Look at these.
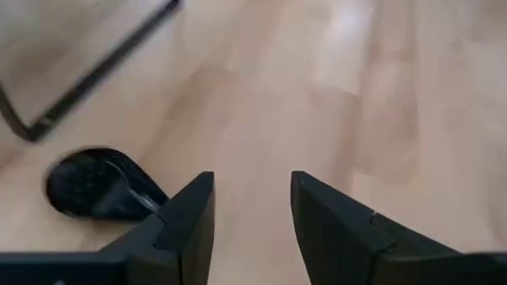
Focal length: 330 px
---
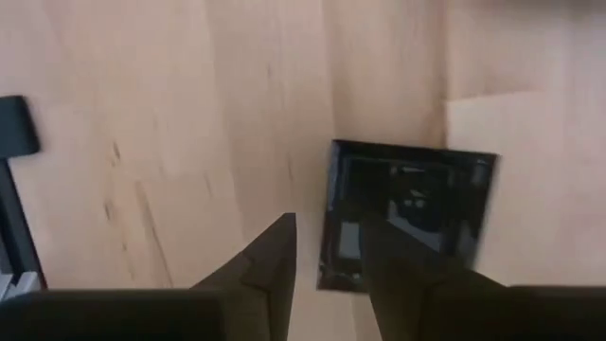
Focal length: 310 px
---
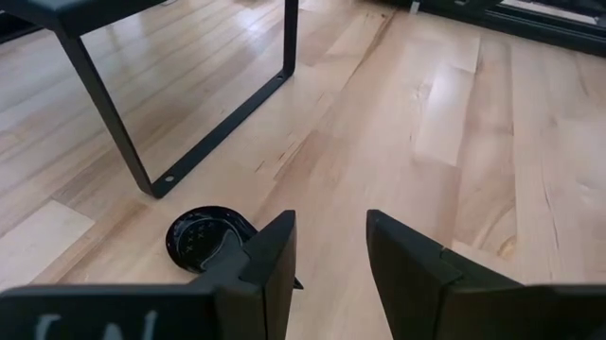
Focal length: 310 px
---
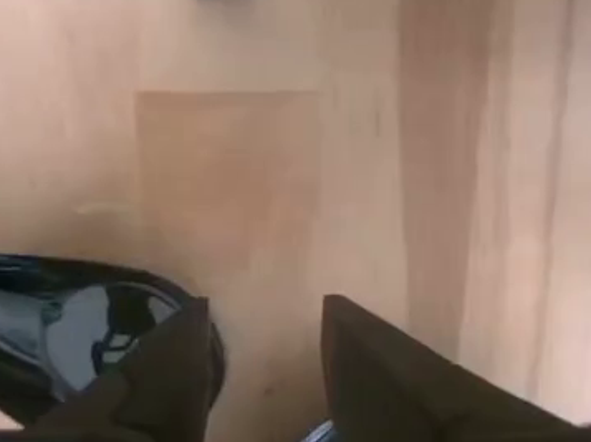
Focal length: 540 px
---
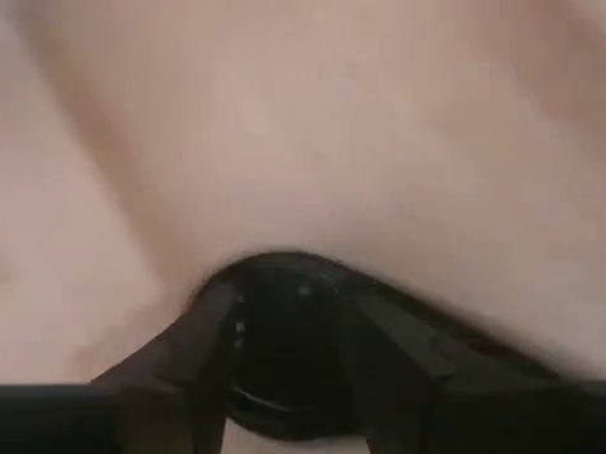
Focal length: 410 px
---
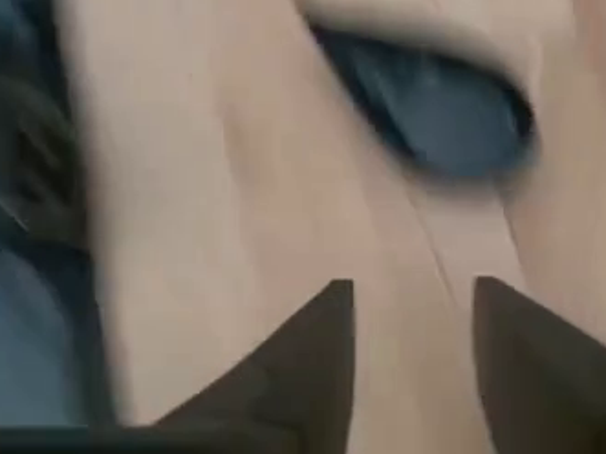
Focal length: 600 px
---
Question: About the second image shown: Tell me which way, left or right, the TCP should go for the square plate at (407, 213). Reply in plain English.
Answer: The side of the gripper that the square plate at (407, 213) is on is the right.

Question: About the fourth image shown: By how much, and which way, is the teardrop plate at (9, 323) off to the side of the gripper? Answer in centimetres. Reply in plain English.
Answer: To be in line with the teardrop plate at (9, 323), the fingertips should slide 6 cm to the left.

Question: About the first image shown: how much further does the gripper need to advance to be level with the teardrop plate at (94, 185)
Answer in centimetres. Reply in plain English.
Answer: The teardrop plate at (94, 185) lies ahead of the gripper tips, along the gripper axis, by 8 cm.

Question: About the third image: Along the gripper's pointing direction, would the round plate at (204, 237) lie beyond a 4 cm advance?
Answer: Yes

